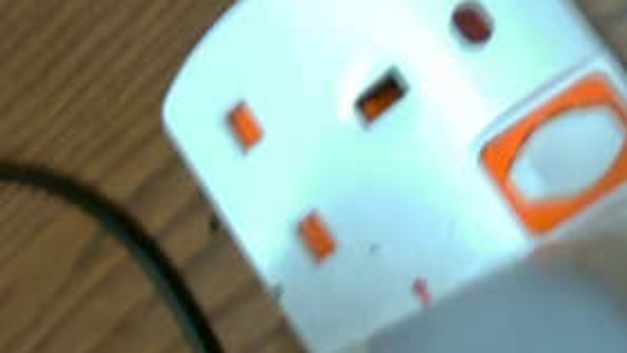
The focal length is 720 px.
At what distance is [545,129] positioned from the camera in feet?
0.334

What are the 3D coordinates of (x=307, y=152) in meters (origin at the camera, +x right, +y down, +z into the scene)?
(-0.001, -0.004, 0.116)

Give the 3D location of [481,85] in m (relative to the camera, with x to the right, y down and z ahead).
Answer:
(0.024, -0.013, 0.104)

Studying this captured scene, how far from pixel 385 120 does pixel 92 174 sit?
0.287 ft

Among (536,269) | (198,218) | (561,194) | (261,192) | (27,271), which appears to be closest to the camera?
(536,269)

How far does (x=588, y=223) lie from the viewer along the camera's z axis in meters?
0.098

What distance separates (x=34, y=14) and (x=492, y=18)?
11.6 cm

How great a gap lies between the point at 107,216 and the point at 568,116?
0.346 feet

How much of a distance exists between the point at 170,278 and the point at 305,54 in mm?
70

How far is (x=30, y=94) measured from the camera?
0.179 meters

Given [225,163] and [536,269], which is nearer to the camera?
[536,269]

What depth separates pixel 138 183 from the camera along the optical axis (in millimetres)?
166

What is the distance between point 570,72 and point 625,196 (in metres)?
0.020

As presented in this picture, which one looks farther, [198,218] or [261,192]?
[198,218]

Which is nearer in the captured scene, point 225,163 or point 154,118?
point 225,163

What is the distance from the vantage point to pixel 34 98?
0.586 feet

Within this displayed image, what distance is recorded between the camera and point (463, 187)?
104mm

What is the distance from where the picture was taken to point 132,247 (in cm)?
16.3

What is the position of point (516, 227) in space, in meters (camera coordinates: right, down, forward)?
(0.029, 0.007, 0.101)

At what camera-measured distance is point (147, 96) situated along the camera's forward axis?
0.536ft

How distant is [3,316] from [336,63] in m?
0.123

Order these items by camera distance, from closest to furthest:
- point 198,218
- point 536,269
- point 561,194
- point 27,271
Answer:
point 536,269 < point 561,194 < point 198,218 < point 27,271

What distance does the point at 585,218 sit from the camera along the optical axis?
0.099 metres
